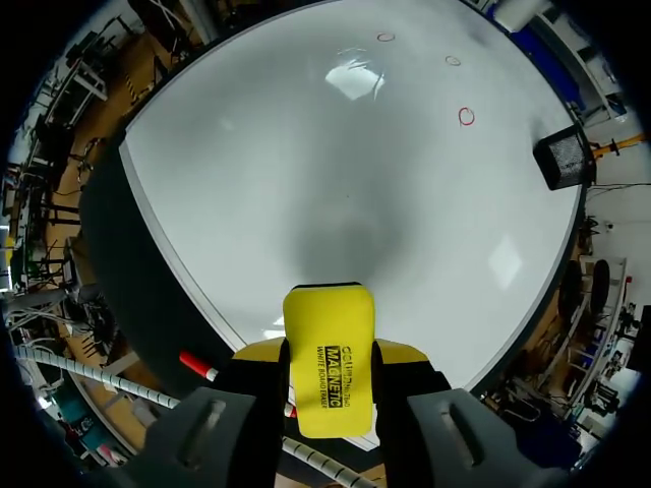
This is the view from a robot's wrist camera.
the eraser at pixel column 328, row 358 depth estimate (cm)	9.8
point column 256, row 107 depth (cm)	17.5
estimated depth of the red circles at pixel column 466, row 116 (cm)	18.3
